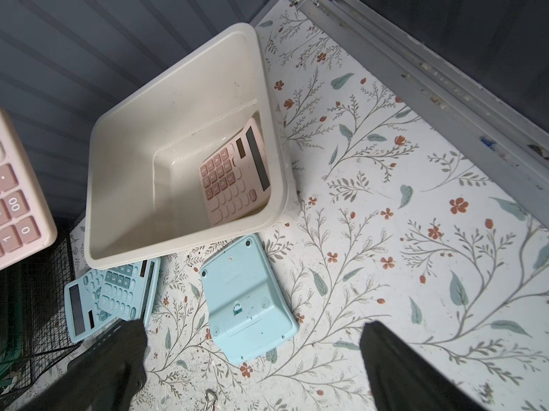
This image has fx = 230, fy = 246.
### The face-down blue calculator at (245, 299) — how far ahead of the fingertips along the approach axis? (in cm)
Roughly 16.8 cm

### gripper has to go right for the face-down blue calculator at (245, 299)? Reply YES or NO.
NO

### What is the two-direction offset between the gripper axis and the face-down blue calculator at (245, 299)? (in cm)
Left by 1.5 cm, down by 17.0 cm

